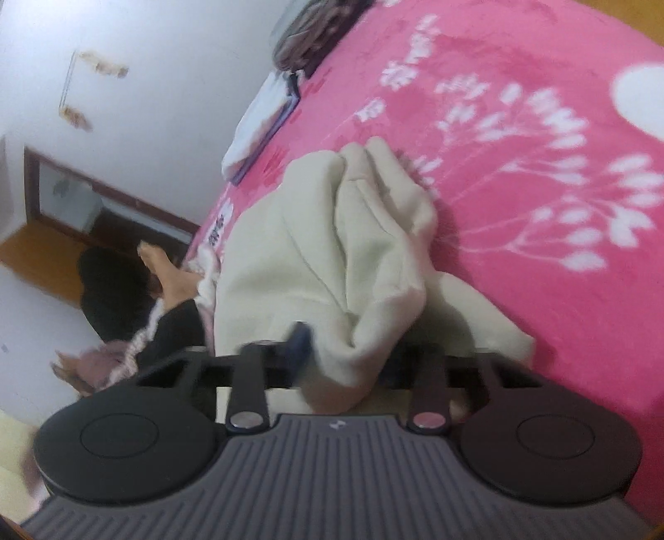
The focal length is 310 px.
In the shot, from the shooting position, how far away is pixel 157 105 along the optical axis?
139.2cm

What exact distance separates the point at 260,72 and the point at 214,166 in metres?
0.69

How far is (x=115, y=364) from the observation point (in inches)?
23.56

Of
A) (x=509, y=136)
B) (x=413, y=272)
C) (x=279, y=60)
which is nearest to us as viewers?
(x=413, y=272)

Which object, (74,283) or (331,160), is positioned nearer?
(331,160)

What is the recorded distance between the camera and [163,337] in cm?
46.5

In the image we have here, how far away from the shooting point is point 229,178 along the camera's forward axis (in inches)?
30.19

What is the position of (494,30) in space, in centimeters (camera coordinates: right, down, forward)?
(13.7, -20.1, 19.1)

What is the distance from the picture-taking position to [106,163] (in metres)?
1.61

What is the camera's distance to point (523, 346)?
3.75 inches

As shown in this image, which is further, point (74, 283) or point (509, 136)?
point (74, 283)

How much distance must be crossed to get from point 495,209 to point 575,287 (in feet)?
0.22

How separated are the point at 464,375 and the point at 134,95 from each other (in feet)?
6.51

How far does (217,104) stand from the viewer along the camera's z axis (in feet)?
4.82

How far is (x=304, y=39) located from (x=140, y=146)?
1560mm

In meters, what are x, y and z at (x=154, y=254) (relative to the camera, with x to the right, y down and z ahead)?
(-0.426, -0.012, 0.631)

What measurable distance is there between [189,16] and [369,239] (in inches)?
65.98

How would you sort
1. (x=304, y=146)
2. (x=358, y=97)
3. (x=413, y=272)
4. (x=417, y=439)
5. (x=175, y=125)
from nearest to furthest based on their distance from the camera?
1. (x=417, y=439)
2. (x=413, y=272)
3. (x=358, y=97)
4. (x=304, y=146)
5. (x=175, y=125)

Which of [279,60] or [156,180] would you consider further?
[156,180]

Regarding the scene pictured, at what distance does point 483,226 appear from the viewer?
16.3 cm

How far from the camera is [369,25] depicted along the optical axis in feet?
1.46

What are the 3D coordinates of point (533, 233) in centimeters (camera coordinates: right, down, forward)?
(9.9, -1.4, 13.6)

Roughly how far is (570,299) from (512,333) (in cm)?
4.3
